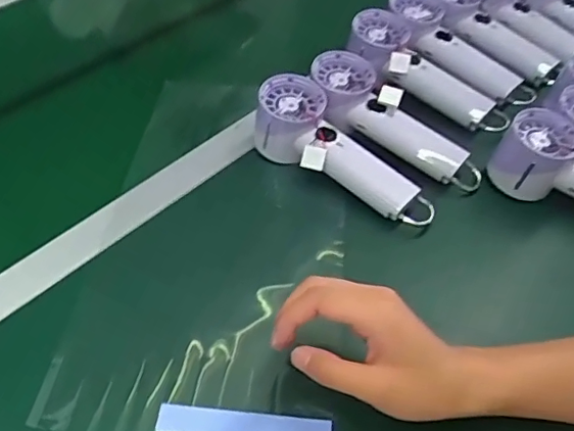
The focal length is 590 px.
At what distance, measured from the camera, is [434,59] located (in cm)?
65.1

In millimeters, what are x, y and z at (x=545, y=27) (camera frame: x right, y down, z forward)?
(314, -229, 721)

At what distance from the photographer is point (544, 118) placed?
540mm

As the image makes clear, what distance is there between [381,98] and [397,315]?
26.5cm

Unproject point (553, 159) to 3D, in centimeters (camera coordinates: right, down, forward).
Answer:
(23.0, -4.8, 51.3)

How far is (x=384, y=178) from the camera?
0.534 m

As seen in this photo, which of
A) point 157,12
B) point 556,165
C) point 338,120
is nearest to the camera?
point 556,165

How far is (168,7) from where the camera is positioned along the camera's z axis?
123.2 centimetres

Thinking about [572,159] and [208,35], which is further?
[208,35]

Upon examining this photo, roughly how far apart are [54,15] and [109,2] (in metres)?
0.132

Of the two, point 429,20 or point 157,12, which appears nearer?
point 429,20

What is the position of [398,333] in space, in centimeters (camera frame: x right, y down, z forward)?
(6.8, 7.2, 36.2)

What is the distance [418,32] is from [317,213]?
25.4 centimetres

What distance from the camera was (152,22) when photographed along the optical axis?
1288 mm

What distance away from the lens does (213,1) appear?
1219 millimetres

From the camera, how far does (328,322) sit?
361 millimetres

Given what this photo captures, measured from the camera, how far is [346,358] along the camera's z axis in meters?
0.364

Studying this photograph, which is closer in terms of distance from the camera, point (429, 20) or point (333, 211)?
point (333, 211)

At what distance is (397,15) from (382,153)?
0.191 meters

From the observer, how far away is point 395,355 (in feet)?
1.168

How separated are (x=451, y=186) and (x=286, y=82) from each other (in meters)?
0.183

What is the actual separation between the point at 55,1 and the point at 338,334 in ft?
3.753

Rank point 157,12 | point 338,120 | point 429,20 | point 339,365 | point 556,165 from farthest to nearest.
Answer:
1. point 157,12
2. point 429,20
3. point 338,120
4. point 556,165
5. point 339,365
